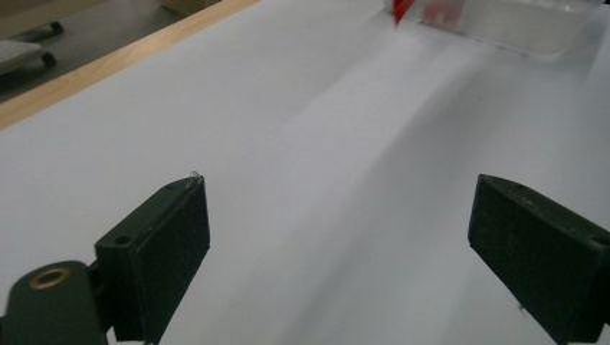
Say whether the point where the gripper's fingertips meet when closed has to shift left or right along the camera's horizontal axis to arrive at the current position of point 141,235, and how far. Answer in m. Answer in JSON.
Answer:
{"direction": "left", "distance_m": 0.044}

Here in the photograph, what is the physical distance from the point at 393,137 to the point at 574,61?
0.23 meters

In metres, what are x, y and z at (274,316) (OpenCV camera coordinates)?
(-0.018, 0.083, 0.179)

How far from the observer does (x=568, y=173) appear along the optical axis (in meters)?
0.23

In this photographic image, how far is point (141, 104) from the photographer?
1.006 ft

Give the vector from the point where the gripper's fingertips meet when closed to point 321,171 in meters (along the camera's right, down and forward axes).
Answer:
(0.003, -0.008, 0.132)

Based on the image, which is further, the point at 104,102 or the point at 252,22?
the point at 252,22

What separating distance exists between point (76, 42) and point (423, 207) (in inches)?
78.28

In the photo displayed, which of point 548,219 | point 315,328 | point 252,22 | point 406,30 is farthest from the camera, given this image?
point 252,22

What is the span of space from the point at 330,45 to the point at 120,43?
1.62 meters

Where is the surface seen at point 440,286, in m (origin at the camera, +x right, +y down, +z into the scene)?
(0.081, 0.068, 0.186)

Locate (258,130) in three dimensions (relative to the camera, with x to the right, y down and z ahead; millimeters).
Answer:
(-42, -38, 278)

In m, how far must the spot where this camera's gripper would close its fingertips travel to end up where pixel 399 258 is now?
0.11

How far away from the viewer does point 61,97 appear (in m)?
0.35

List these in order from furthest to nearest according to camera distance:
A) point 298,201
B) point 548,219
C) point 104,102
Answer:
point 104,102 > point 298,201 > point 548,219

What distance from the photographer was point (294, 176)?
24.3 cm

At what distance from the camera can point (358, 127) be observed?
0.903ft

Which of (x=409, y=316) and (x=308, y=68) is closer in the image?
(x=409, y=316)

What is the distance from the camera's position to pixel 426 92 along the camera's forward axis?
0.992ft

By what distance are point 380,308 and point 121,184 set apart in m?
0.21

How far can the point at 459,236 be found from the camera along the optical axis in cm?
20.6

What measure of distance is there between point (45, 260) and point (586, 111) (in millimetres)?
444

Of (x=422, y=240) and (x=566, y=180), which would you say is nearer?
(x=422, y=240)

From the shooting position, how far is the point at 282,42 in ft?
1.22

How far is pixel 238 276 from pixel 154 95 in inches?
8.54

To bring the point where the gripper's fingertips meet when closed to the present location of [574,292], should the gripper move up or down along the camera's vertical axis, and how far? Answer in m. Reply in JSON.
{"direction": "down", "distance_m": 0.018}

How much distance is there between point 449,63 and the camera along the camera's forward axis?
0.33 meters
